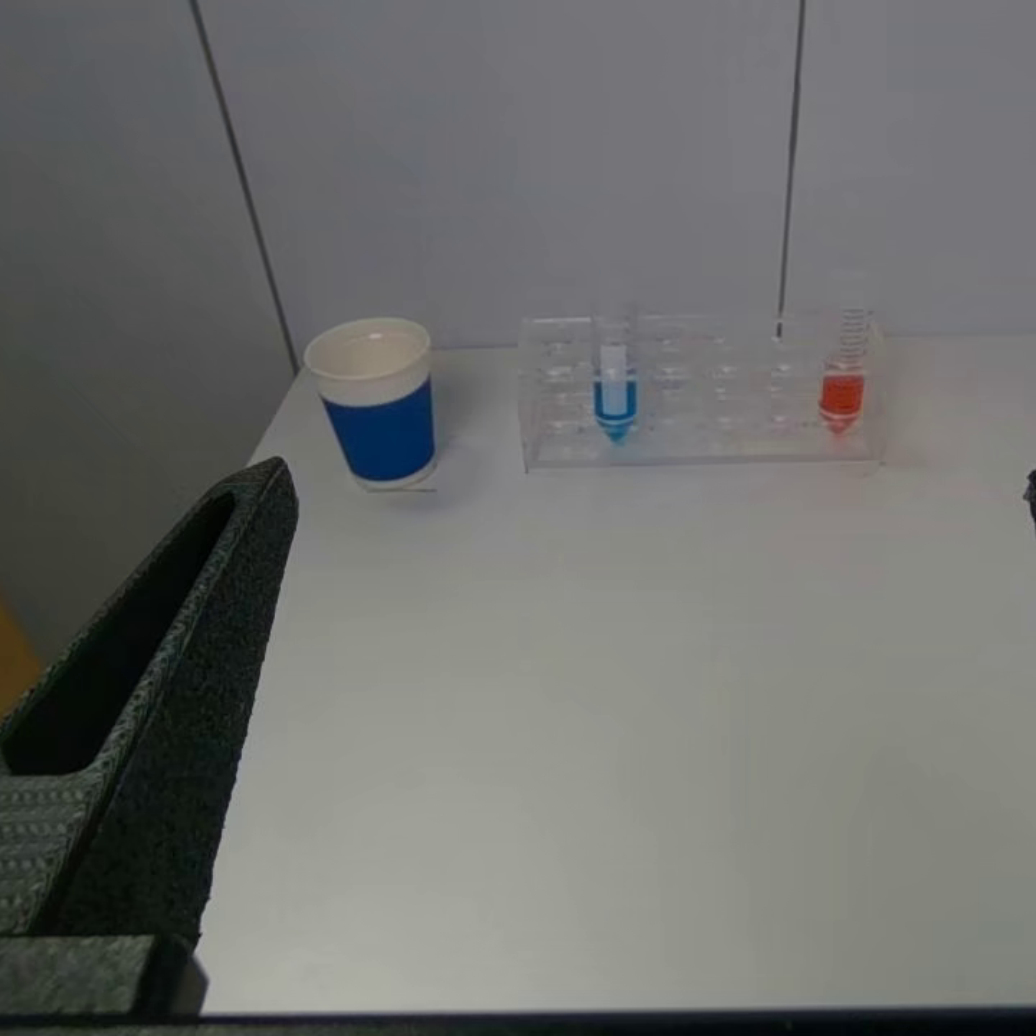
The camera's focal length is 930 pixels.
(1) Quick check: width of the white-and-blue cup?
Solution: 0.065 meters
(2) What is the longest dimension of the white-and-blue cup?
Solution: 0.110 meters
(3) Distance of the white-and-blue cup from the lens?
Solution: 0.607 meters
